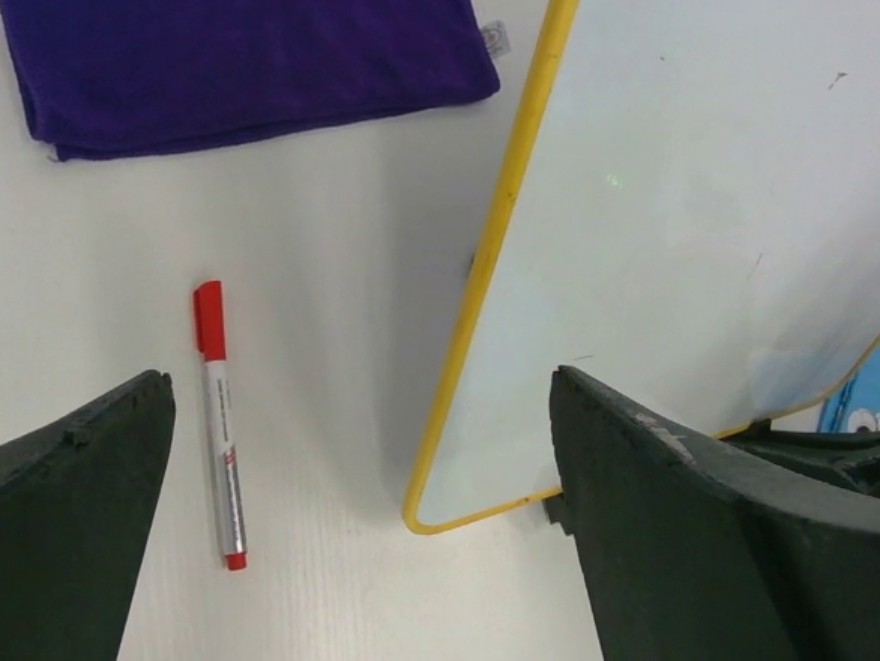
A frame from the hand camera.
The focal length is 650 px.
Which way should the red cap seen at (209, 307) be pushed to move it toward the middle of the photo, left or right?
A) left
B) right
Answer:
B)
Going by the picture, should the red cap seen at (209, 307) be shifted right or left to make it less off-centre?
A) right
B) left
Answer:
A)
